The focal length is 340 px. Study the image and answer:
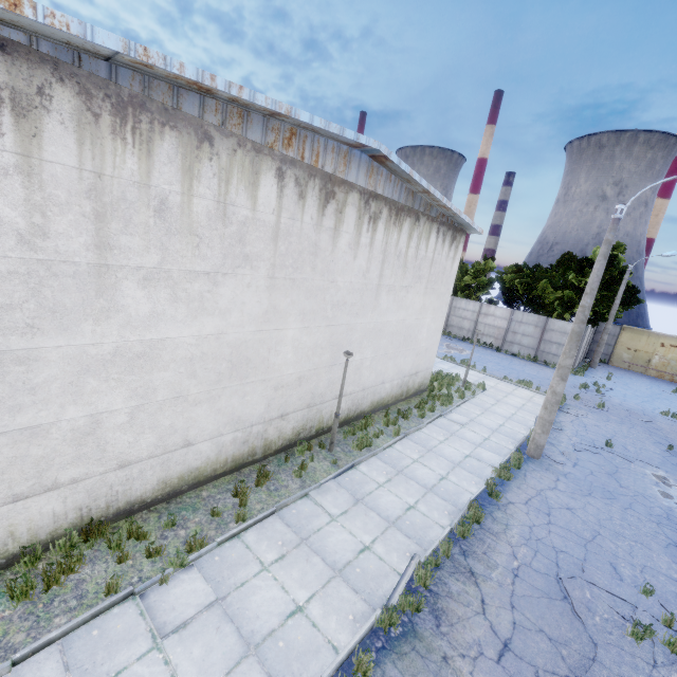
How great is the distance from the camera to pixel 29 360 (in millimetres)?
5238

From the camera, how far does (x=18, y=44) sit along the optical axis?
14.0 feet

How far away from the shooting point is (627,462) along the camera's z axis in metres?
13.5

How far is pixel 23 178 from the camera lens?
15.2 ft

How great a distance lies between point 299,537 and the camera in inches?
293

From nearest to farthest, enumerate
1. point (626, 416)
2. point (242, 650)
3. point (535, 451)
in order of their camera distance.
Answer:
point (242, 650) < point (535, 451) < point (626, 416)

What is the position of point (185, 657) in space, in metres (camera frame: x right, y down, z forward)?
(-2.27, 4.73, 5.02)

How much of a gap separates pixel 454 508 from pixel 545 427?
546 cm

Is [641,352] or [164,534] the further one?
[641,352]

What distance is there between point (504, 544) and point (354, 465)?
13.9 feet

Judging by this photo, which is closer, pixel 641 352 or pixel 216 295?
pixel 216 295

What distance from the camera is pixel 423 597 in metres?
6.59

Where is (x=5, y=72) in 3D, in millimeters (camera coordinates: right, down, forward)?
(-4181, -3343, 4254)

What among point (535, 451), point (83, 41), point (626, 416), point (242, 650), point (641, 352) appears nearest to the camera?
point (83, 41)

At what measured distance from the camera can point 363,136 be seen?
325 inches

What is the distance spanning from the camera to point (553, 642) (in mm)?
6164

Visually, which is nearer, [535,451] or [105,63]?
[105,63]

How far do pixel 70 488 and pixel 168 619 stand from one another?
291 centimetres

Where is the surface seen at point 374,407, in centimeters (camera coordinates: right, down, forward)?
(150, 284, 1388)

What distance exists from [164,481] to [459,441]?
10.0m

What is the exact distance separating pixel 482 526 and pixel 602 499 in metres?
5.08

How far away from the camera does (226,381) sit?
8.08 meters

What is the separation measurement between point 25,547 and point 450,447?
450 inches
